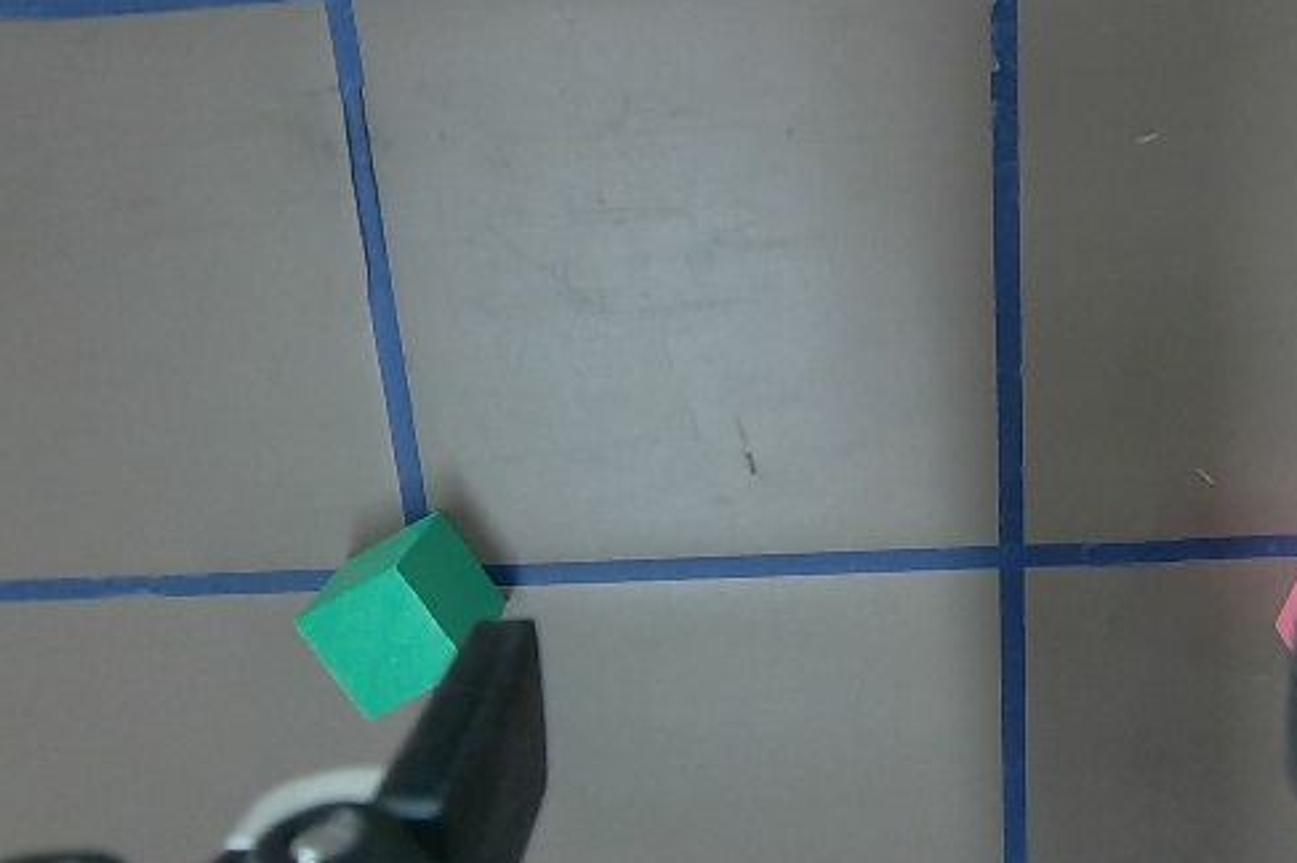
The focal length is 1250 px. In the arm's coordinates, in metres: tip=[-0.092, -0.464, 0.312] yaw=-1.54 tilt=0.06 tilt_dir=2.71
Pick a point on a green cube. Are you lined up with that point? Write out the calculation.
Green cube: pixel (392, 616)
Going straight down, the gripper lands at: (897, 221)
Offset right in the image ≈ -0.185 m
Offset up in the image ≈ -0.135 m
Image right, in the arm's axes = (cos(yaw), sin(yaw)) = (cos(-1.54), sin(-1.54)) = (0.031, -1.000)
Image up, in the arm's axes = (-sin(yaw), cos(yaw)) = (1.000, 0.031)
Move = offset right × image right + offset up × image up = -0.185 × (0.031, -1.000) + (-0.135) × (1.000, 0.031) = (-0.141, 0.181) m
Target = tip + move = (-0.092, -0.464) + (-0.141, 0.181) = (-0.233, -0.283) m
Length of the move = √((-0.141)² + 0.181²) = 0.229 m
Lined up (within 0.02 m)? 0.229 ≥ 0.02, so no
